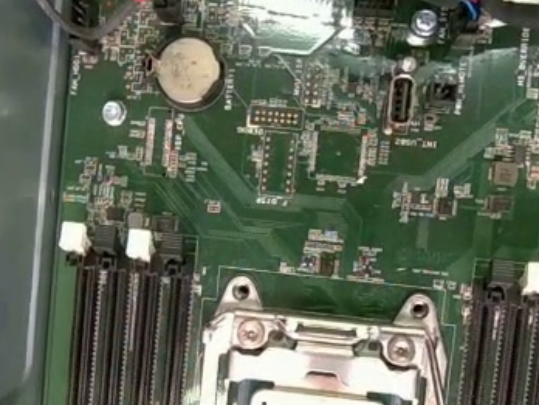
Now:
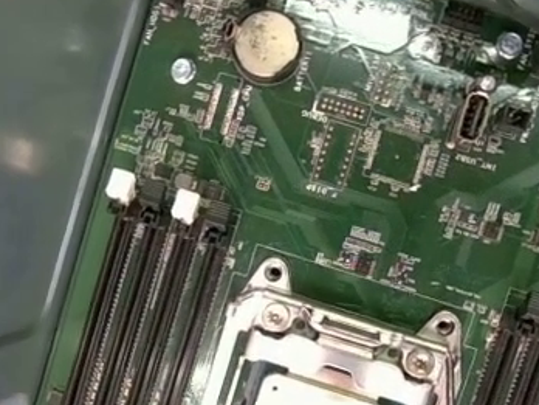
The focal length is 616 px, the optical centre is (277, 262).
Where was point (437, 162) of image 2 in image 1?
[378, 150]
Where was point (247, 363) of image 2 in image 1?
[232, 385]
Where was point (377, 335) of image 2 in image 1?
[353, 332]
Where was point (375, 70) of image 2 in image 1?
[300, 74]
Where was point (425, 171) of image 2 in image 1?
[368, 162]
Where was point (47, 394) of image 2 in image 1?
out of view
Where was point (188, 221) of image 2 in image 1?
[145, 258]
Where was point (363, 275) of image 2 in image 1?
[328, 276]
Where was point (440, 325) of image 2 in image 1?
[414, 309]
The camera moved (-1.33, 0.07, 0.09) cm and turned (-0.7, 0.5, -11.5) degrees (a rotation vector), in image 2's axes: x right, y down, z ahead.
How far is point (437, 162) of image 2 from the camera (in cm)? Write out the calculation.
In image 1: (378, 150)
Lens distortion: small
Corrected for the turn = (378, 150) rotated by (0.7, -0.5, 11.5) degrees = (394, 164)
Shift in x = 394 − 437 = -43 px
Pixels from centre = 394 − 277 = 117 px
Depth = (focal length × move right − pixels from centre × move ahead) ÷ shift = (616 × (-1.33) − 117 × 0.09) ÷ (-43) = (-819.28 − 10.53) ÷ (-43) = -829.81 ÷ (-43) = 19.3 cm
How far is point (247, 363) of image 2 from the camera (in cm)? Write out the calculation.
In image 1: (232, 385)
Lens distortion: small
Corrected for the turn = (232, 385) rotated by (0.7, -0.5, 11.5) degrees = (204, 365)
Shift in x = 204 − 247 = -43 px
Pixels from centre = 204 − 277 = -73 px
Depth = (focal length × move right − pixels from centre × move ahead) ÷ shift = (616 × (-1.33) − (-73) × 0.09) ÷ (-43) = (-819.28 − (-6.57)) ÷ (-43) = -812.71 ÷ (-43) = 18.9 cm
